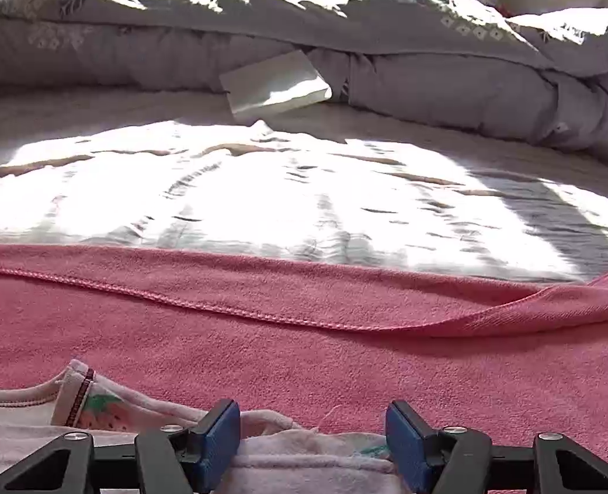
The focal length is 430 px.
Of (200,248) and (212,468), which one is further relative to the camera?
(200,248)

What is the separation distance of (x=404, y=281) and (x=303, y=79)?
41.6cm

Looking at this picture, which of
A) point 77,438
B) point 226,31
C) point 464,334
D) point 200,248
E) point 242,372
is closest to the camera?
point 77,438

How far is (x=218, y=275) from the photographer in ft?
0.859

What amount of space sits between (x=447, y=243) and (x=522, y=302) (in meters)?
0.098

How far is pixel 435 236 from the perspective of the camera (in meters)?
0.354

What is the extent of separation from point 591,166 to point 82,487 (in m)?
0.790

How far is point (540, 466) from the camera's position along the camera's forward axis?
0.068 meters

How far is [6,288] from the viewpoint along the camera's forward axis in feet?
0.752

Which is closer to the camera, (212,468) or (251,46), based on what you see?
(212,468)

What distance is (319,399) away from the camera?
0.190m

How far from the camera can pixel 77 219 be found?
1.037 feet

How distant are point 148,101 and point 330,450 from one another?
24.82 inches

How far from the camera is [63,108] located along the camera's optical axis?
2.010ft

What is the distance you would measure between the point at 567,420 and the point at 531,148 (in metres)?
0.586

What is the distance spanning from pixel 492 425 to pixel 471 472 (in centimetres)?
13.0

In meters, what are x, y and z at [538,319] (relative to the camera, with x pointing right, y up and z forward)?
(0.150, -0.042, 0.248)

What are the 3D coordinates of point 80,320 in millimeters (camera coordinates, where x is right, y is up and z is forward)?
(-123, -37, 215)

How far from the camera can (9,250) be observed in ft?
0.844

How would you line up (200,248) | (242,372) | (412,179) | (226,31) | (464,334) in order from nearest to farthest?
(242,372) < (464,334) < (200,248) < (412,179) < (226,31)

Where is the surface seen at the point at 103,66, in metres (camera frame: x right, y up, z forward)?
(-0.355, 0.332, 0.677)

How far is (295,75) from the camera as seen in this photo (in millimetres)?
603

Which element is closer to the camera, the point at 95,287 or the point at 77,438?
the point at 77,438
